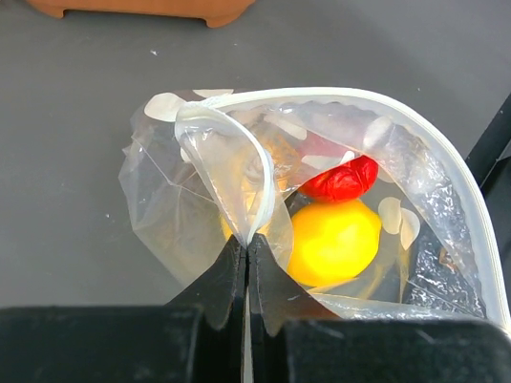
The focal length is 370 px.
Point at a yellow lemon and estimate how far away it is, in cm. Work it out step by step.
Location: (337, 235)
Endpoints: (334, 203), (334, 283)
Span in pixels = 283 − 203 = 80 px
Physical span ≈ 6.0 cm
Depth = focal length × physical span ÷ span in pixels = 370 × 6.0 ÷ 80 = 27.8 cm
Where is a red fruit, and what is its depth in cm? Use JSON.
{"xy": [348, 180], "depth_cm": 25.9}
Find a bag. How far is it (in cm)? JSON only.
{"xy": [212, 170], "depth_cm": 14.1}
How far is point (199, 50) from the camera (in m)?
0.35
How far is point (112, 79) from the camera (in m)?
0.33
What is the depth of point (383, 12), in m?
0.40
